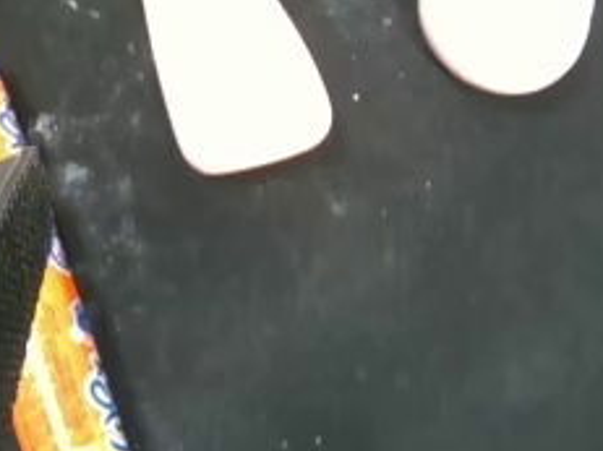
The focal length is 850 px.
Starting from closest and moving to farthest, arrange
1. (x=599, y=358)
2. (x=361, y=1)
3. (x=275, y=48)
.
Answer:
(x=275, y=48), (x=599, y=358), (x=361, y=1)

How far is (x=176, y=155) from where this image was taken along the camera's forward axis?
29.8 cm

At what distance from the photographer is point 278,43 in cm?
29.3

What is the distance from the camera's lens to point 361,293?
0.299 metres

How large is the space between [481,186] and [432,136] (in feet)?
0.088

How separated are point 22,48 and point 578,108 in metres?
0.219

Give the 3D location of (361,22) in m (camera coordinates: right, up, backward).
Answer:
(0.024, 0.081, -0.332)

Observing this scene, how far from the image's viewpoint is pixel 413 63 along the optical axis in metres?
0.333

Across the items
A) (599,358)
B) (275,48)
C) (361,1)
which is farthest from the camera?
(361,1)

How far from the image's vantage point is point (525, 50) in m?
0.318

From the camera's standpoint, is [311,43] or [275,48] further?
[311,43]

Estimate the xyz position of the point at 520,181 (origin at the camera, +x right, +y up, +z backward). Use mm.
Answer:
(85, 18, -328)

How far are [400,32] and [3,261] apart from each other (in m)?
0.259

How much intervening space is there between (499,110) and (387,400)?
0.125 meters

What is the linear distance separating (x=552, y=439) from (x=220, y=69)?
0.173m

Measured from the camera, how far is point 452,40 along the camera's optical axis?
1.046ft

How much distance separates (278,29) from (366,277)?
0.306ft

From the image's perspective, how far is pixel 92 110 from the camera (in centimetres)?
29.5

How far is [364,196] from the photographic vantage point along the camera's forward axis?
0.310m

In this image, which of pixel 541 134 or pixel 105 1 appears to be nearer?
pixel 105 1

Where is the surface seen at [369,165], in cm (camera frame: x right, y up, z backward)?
(2.5, 2.3, -31.5)

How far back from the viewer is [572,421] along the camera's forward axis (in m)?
0.304
